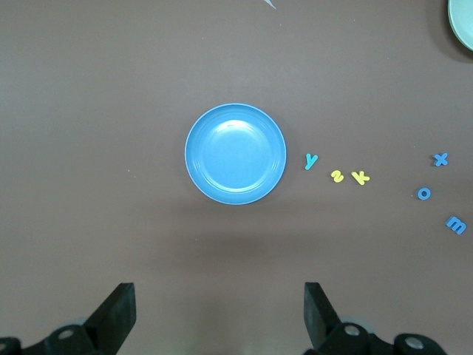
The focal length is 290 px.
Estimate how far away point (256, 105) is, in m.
0.565
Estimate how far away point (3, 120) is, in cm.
58.7
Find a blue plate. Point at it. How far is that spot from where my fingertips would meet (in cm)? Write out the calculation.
Where the fingertips would meet: at (220, 289), depth ≈ 16.4 cm
Blue plate: at (235, 146), depth ≈ 57.1 cm
Ahead = object depth - fingertip depth = 57.1 - 16.4 = 40.7 cm
Right of the fingertips ≈ 0.3 cm
Down from the fingertips ≈ -13.1 cm
Total distance = √(ahead² + right² + down²) = √(40.7² + 0.3² + (-13.1)²) = 42.8 cm
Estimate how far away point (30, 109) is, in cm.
58.1
